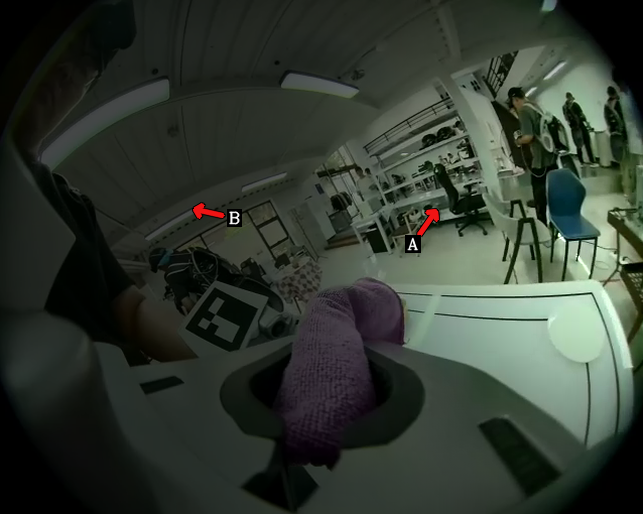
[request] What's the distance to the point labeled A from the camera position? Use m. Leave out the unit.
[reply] 2.93
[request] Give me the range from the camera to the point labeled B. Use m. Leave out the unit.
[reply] 2.81
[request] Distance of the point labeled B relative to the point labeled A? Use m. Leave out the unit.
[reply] 5.50
